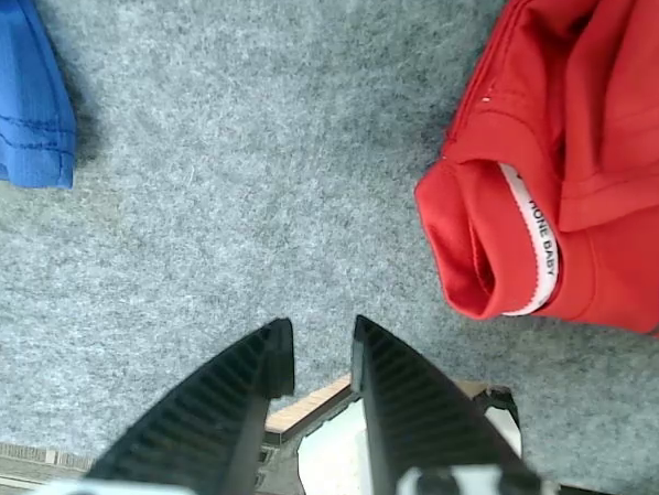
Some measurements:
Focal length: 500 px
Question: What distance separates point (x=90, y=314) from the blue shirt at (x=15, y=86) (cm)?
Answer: The distance is about 7.8 cm.

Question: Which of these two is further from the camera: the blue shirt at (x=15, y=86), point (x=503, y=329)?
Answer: Farther: point (x=503, y=329)

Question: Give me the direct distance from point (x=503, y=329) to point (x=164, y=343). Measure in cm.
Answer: It's about 11.9 cm.

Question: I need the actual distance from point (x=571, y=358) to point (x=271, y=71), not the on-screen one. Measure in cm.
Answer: 15.5 cm

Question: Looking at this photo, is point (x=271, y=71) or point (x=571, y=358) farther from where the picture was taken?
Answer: Point (x=571, y=358) lies farther out.

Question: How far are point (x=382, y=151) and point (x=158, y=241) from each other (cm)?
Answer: roughly 7.1 cm

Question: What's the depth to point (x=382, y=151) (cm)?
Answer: That's 14.2 cm.

